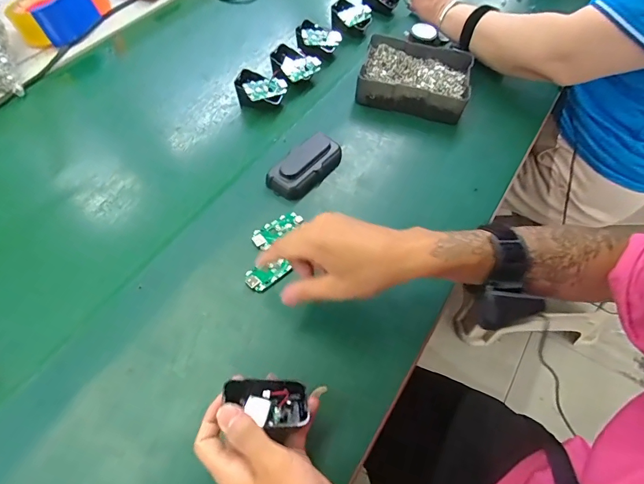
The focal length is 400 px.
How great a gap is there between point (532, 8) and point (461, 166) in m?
0.52

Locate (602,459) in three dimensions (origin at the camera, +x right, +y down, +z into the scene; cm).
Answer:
(26.7, 20.7, 37.7)

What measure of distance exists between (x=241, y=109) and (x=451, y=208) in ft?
1.11

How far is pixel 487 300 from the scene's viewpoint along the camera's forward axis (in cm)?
35.1

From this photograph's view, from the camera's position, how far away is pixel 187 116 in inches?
23.51

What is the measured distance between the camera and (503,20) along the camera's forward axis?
587 mm

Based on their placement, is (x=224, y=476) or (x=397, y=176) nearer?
(x=224, y=476)

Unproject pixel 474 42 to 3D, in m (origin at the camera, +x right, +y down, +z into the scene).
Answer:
(0.235, -0.307, 0.610)

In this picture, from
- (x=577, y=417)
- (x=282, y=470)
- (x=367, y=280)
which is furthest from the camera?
(x=577, y=417)

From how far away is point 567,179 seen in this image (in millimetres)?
711

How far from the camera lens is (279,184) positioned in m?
0.49

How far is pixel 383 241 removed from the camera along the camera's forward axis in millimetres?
344

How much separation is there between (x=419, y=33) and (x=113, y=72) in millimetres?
589

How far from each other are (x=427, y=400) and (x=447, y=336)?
21.35 inches

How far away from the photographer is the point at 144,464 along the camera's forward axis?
34.4cm

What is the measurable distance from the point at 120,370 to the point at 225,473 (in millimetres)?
162

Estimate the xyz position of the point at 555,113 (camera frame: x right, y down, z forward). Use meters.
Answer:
(0.410, -0.225, 0.695)

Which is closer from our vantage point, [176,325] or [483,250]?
[483,250]

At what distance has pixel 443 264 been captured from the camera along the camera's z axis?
0.35 metres

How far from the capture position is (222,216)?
50.3 cm

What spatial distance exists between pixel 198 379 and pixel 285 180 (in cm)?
24.5

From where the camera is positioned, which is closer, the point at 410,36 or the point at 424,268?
the point at 424,268

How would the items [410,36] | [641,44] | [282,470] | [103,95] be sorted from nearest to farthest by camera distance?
1. [282,470]
2. [641,44]
3. [410,36]
4. [103,95]
